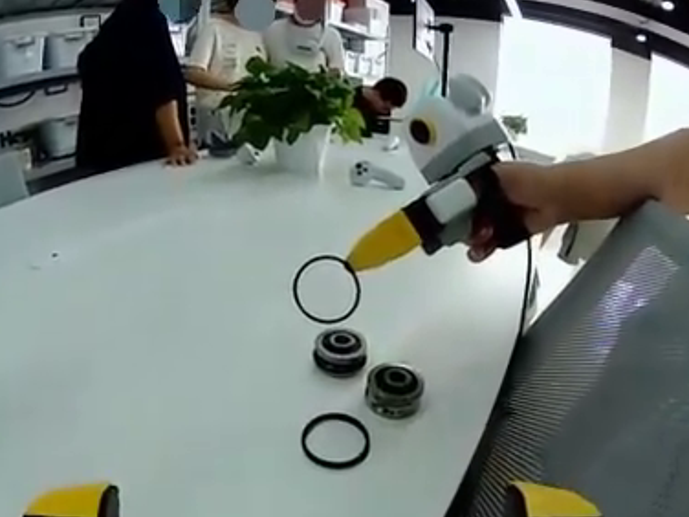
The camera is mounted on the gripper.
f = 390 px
(1) Is the wheel over 2 cm across?
(1) Yes
(2) No
Solution: (1)
(2) How far should the potted plant seen at (297, 109) move left/right, up/down and forward/back, in the camera's frame, to reach where the wheel seen at (341, 352) is?
(1) left 7.4 cm; down 50.6 cm; back 51.0 cm
(2) right 7.4 cm; down 50.6 cm; back 51.0 cm
(3) left 7.4 cm; up 50.6 cm; back 51.0 cm
(4) right 7.4 cm; up 50.6 cm; back 51.0 cm
Solution: (2)
